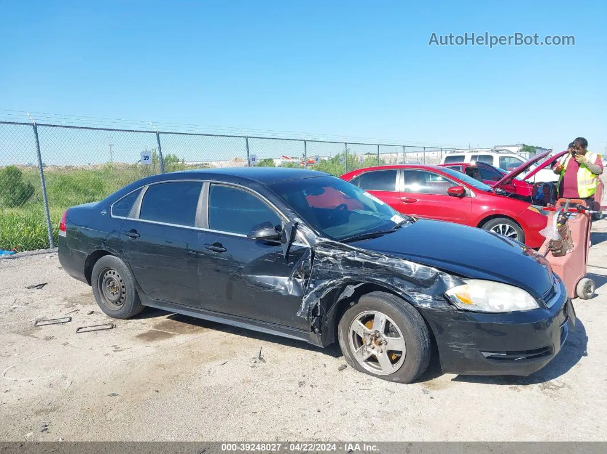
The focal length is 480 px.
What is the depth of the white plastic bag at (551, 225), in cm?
512.9
